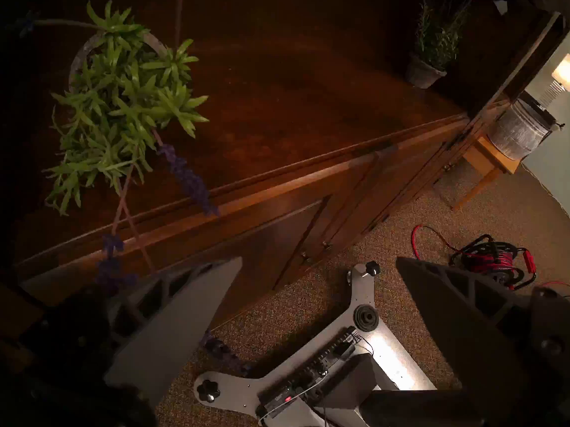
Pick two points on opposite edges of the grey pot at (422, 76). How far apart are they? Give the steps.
True size: about 5.5 cm
Edges: (415, 86), (428, 64)
Apparent size = sqrt((428 - 415)^2 + (86 - 64)^2) = 26 px
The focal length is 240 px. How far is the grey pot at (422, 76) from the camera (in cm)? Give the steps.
Depth = focal length * true size / apparent size = 240 * 5.5 / 26 = 50.8 cm
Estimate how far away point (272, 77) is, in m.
0.367
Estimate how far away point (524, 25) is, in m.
0.419
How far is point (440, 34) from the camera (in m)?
0.444
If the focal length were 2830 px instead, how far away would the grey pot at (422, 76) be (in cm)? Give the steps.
Depth = focal length * true size / apparent size = 2830 * 5.5 / 26 = 598.7 cm
